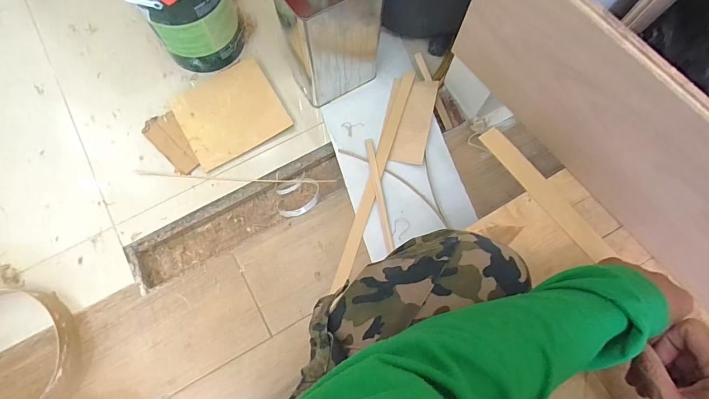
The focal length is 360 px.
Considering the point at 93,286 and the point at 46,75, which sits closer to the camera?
the point at 93,286

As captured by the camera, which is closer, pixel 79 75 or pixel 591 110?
pixel 591 110

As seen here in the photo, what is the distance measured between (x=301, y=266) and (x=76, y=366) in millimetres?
407

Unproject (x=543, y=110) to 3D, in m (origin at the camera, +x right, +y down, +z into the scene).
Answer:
(0.249, -0.117, 0.476)

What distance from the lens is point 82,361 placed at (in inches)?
24.10

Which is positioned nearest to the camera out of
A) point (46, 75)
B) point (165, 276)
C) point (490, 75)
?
point (490, 75)

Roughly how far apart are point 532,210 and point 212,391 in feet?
1.90

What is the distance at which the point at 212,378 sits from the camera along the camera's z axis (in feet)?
2.00

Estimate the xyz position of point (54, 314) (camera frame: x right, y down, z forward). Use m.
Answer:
(-0.494, 0.190, 0.596)

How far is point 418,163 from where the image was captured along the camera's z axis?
71.0 centimetres

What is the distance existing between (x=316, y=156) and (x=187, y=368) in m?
0.45

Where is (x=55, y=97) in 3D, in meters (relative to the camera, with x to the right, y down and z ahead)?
(-0.622, -0.212, 0.752)

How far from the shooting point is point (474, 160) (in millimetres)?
705

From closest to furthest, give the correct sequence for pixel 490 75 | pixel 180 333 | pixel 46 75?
pixel 490 75
pixel 180 333
pixel 46 75

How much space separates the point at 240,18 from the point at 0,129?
53.6cm

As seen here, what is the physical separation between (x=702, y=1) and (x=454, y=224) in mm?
508

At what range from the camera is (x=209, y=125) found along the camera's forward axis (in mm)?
727

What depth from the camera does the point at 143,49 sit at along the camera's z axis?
0.78m

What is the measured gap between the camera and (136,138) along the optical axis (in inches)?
28.79

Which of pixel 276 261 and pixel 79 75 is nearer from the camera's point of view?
pixel 276 261

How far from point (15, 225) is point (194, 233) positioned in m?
0.32

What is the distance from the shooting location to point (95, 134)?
28.71 inches

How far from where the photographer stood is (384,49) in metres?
0.78
